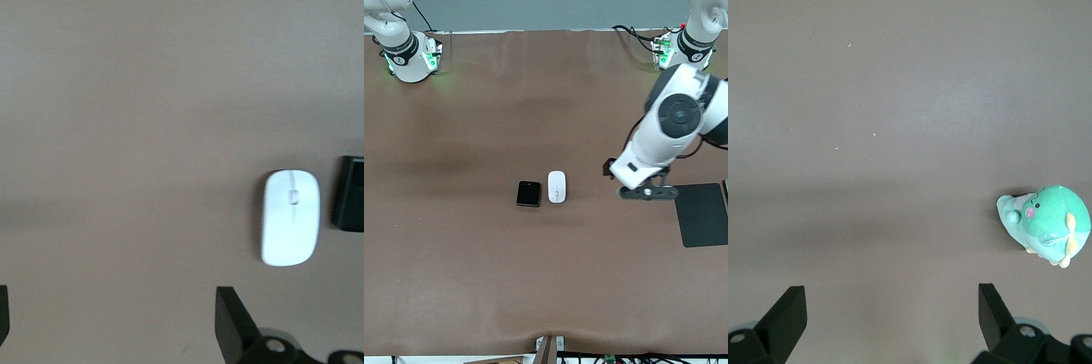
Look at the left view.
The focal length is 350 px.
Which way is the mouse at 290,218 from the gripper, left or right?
Right.
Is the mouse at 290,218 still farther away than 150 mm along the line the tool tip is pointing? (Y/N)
Y.
